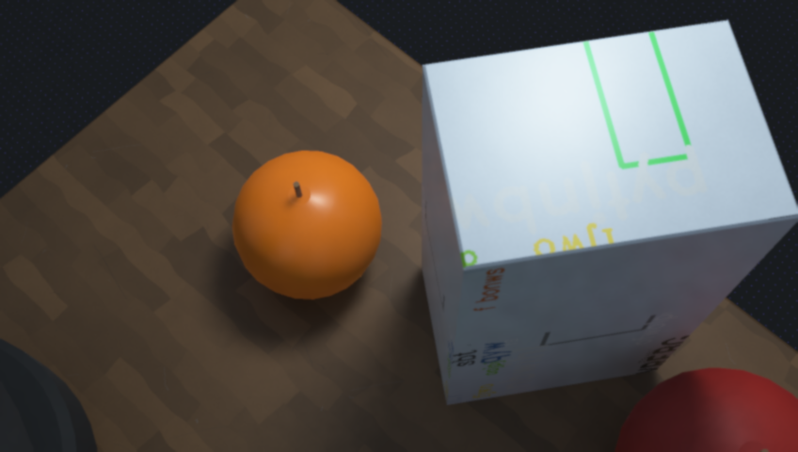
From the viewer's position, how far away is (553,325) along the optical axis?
30.6 cm

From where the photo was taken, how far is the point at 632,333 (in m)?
0.333

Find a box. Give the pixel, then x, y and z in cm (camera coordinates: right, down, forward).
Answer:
(590,204), at (5.3, -0.6, 24.9)

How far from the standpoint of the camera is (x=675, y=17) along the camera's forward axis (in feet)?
3.923

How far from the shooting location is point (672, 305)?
30.7 centimetres

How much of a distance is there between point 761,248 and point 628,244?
0.049m

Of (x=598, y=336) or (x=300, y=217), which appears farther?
(x=300, y=217)

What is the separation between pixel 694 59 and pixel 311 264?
173mm

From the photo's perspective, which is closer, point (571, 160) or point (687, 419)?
point (571, 160)

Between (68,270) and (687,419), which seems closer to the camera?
(687,419)

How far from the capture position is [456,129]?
259mm

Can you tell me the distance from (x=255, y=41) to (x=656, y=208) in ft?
0.929

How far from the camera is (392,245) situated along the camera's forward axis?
1.395 feet

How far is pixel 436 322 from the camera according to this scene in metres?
0.380

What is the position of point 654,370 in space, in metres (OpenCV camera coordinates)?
(0.112, 0.063, 0.397)

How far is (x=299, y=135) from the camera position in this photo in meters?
0.450

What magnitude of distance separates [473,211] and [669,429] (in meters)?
0.133

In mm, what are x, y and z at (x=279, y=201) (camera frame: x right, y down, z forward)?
(-49, -10, 370)
